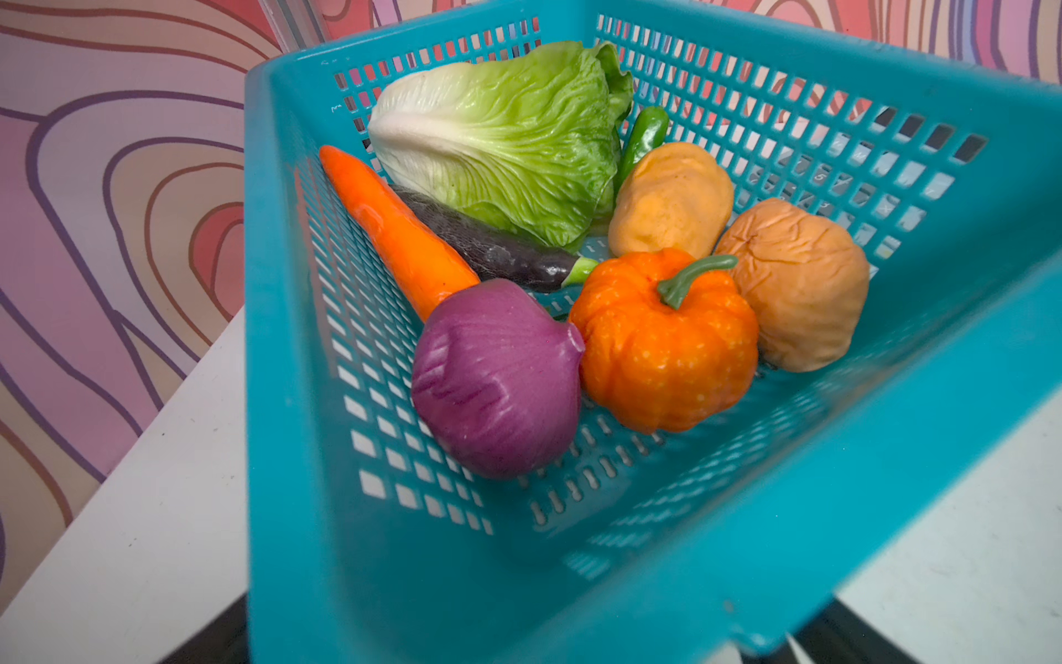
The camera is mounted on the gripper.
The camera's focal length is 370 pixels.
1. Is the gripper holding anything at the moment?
Nothing that can be seen
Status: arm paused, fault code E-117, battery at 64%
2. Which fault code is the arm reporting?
E-117
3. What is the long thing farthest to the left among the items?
It is an orange carrot, probably a fake one.
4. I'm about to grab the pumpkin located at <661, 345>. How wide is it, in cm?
It's about 7.0 centimeters across.
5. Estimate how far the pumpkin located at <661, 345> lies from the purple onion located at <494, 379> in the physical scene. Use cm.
My estimate is 6.3 centimeters.
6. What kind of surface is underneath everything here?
A plain white surface
